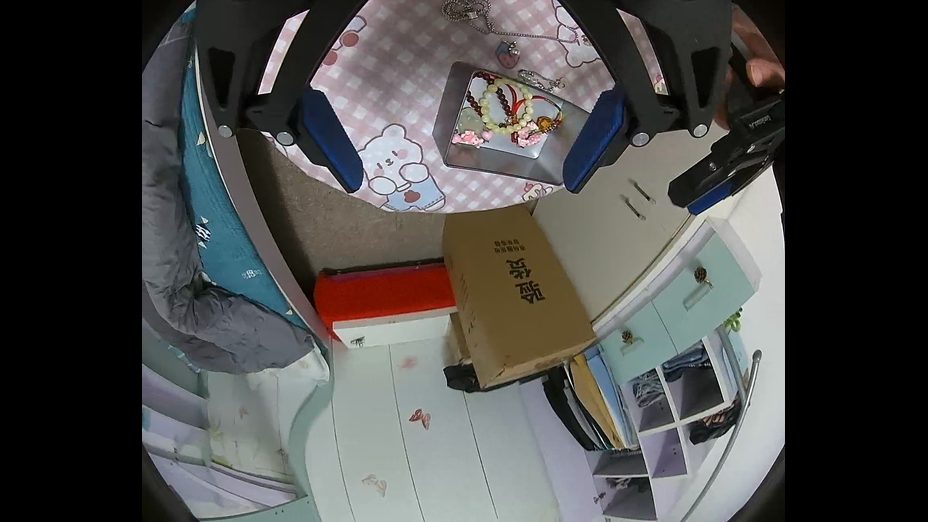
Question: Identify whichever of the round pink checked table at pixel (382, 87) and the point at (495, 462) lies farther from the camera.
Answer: the point at (495, 462)

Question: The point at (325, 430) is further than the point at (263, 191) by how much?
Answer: roughly 0.175 metres

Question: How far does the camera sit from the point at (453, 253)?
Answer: roughly 1.166 metres

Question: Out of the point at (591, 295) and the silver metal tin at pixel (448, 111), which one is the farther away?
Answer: the point at (591, 295)

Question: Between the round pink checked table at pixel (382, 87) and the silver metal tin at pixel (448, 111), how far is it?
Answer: roughly 0.074 metres

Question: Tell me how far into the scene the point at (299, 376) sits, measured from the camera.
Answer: roughly 1.117 metres

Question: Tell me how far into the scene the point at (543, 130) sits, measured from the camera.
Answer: roughly 0.264 metres

